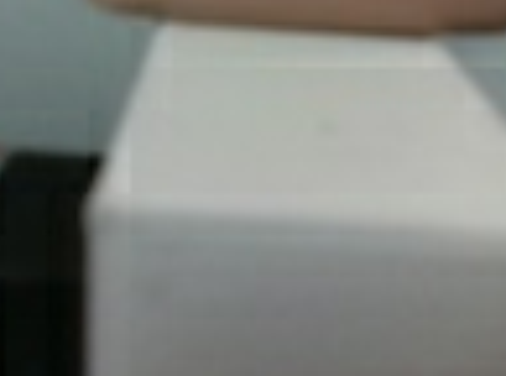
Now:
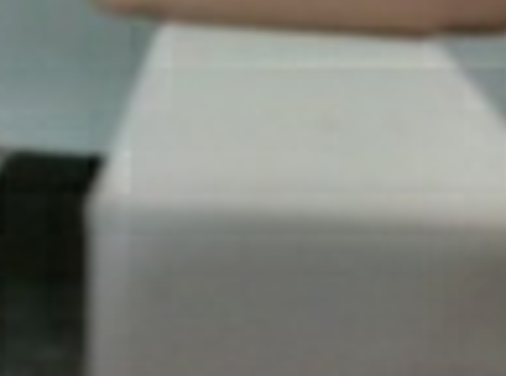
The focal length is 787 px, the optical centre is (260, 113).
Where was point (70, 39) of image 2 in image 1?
out of view
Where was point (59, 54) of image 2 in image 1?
out of view
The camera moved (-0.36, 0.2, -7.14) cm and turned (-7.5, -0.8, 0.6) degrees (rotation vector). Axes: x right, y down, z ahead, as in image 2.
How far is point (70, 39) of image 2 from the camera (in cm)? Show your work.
In image 1: out of view, so can't triangulate
Depth: about 21.1 cm
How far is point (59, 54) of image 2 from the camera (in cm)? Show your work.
In image 1: out of view, so can't triangulate
Depth: about 21.3 cm
